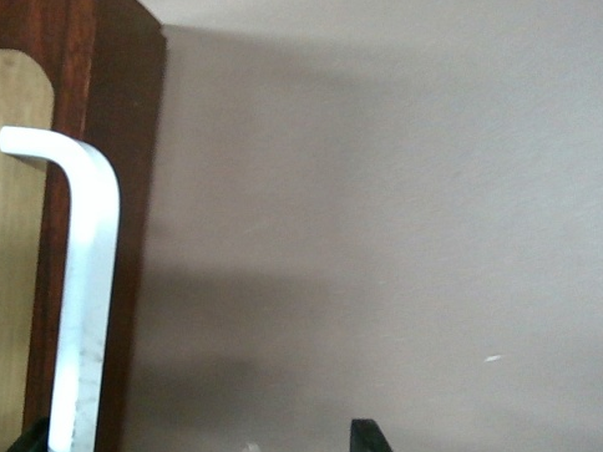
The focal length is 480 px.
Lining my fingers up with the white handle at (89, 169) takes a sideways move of 1in left.
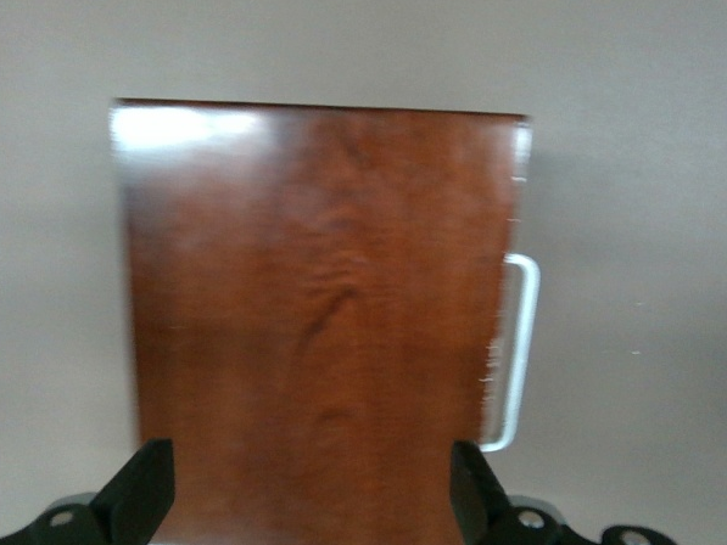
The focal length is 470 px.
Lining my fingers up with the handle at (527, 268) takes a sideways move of 8in right.
